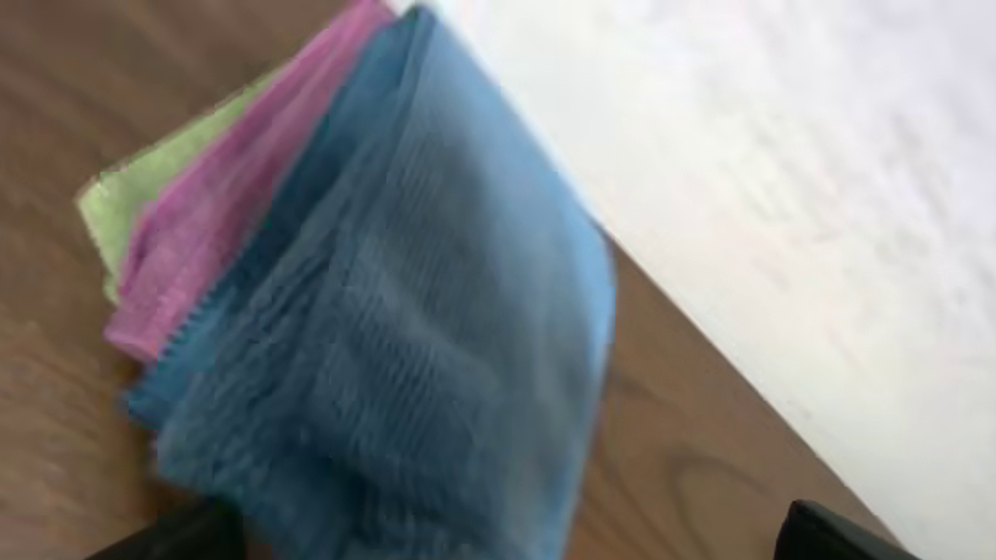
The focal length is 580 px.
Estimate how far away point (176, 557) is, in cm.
7.6
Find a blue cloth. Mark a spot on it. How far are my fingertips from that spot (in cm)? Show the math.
Where the fingertips would meet: at (498, 528), depth ~ 9.5 cm
Blue cloth: at (367, 394), depth ~ 13.0 cm
Forward = object depth - fingertip depth = 13.0 - 9.5 = 3.5 cm
Right of the fingertips ~ -3.0 cm
Down from the fingertips ~ -1.8 cm
Straight-line distance = sqrt(forward**2 + right**2 + down**2) = sqrt(3.5**2 + (-3.0)**2 + (-1.8)**2) = 4.9 cm
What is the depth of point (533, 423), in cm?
16.6
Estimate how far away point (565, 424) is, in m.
0.181
